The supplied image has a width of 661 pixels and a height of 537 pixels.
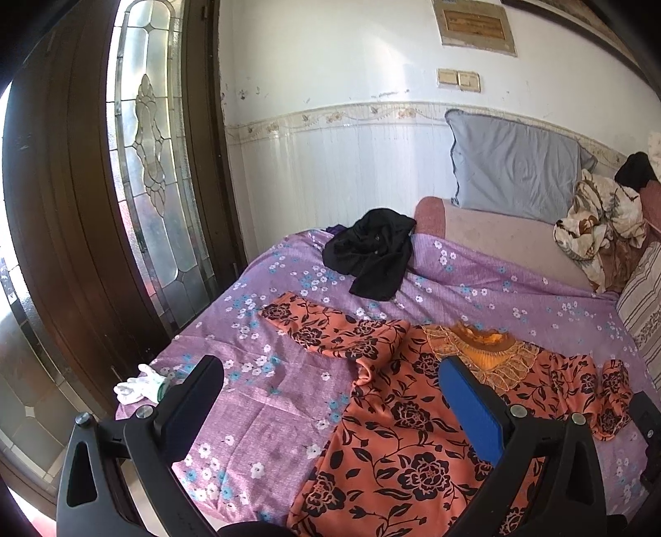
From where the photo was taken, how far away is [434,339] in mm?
480

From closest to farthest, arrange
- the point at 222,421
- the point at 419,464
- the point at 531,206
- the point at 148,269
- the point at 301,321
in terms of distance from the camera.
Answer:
1. the point at 419,464
2. the point at 222,421
3. the point at 301,321
4. the point at 531,206
5. the point at 148,269

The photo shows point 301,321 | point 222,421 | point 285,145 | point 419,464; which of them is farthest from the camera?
point 285,145

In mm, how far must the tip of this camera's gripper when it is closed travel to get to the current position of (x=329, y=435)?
272

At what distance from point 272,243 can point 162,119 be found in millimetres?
844

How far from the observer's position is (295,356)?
464mm

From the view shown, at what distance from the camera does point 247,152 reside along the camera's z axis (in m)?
1.082

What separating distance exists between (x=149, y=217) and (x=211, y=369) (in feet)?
3.053

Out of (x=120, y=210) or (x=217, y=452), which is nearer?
(x=217, y=452)

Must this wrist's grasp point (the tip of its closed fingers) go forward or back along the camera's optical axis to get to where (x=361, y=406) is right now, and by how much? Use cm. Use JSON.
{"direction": "forward", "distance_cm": 22.9}

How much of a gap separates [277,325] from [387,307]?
0.261 meters

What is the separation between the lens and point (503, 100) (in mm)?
608

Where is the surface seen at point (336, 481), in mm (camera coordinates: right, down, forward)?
(9, 259, 259)

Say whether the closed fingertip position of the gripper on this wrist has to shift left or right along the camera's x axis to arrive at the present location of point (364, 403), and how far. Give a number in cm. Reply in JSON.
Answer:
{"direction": "right", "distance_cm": 5.5}

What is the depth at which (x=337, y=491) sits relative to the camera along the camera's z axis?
0.246 m

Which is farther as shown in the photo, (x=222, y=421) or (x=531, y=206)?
(x=531, y=206)

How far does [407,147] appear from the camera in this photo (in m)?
0.855

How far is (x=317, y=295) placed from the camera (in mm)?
633

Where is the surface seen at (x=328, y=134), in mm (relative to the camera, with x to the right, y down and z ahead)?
(-5, -627, 931)

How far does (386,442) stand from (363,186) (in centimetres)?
94.7

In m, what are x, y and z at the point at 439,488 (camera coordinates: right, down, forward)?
(0.148, 0.276, 0.233)

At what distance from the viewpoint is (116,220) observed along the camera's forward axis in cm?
59.3

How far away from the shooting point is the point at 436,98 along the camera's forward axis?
71.0cm

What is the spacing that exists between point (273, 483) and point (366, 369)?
0.231m

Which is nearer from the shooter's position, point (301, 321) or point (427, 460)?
point (427, 460)

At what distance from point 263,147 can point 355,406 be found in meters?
1.138

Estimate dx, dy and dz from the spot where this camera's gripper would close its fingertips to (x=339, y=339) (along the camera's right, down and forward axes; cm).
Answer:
(2.0, 7.3, 34.9)
